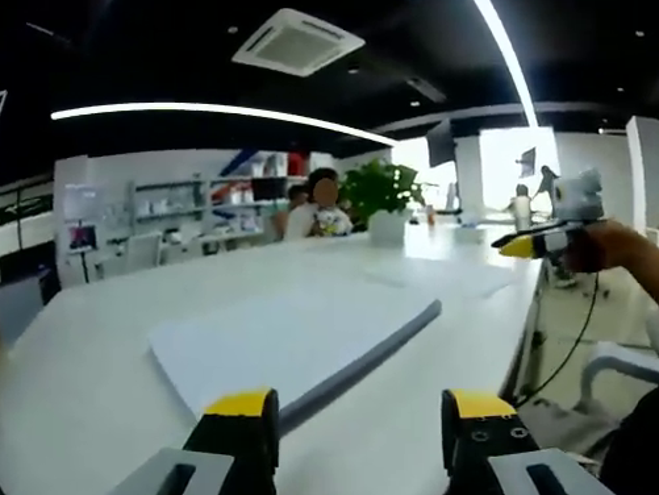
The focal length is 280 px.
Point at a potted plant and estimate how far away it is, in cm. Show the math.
Position in the image: (379, 190)
Opposite edges: (343, 181), (408, 214)
Span in pixels = sqrt((408 - 343)^2 + (214 - 181)^2) = 73 px
Physical span ≈ 25.9 cm
Distance = focal length * physical span / span in pixels = 280 * 25.9 / 73 = 99.3 cm
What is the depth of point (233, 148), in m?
4.92
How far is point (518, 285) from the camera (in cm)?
42.7
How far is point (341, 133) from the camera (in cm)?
580.9
